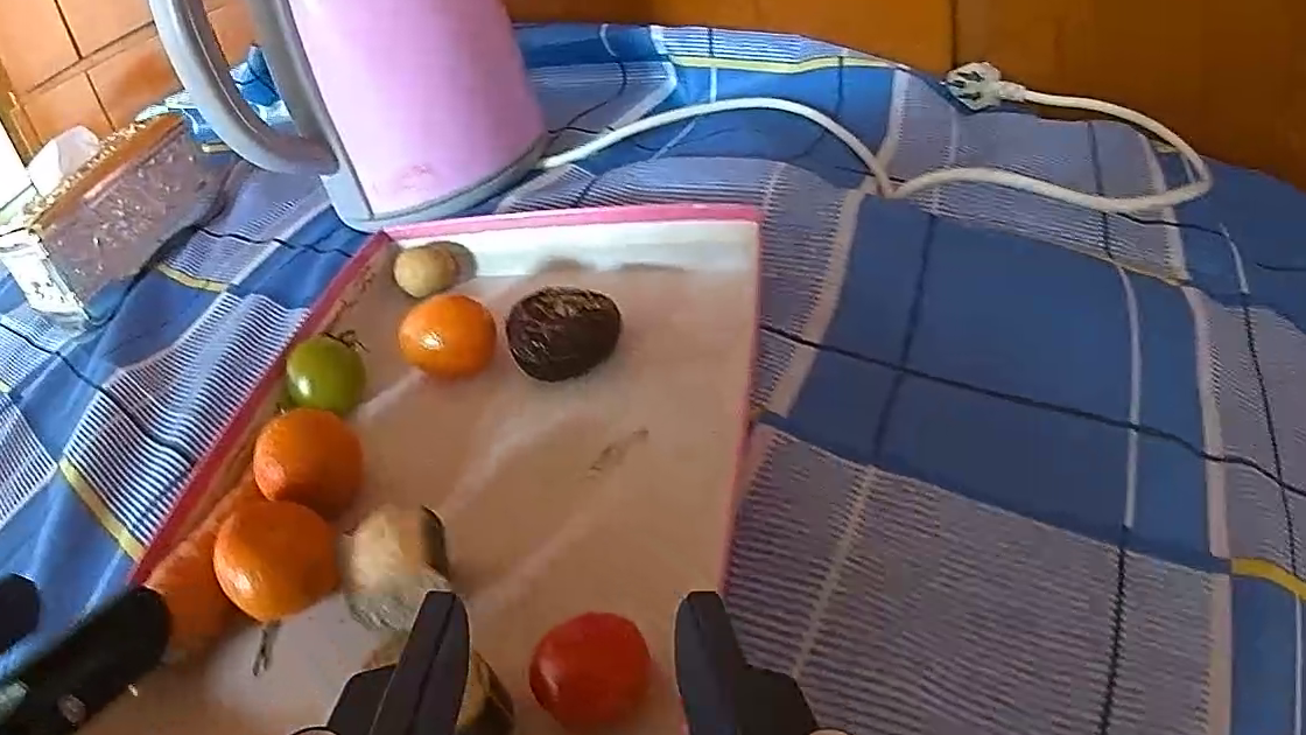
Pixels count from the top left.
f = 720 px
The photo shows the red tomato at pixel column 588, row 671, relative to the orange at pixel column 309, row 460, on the right.
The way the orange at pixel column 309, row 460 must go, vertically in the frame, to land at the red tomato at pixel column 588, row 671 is down.
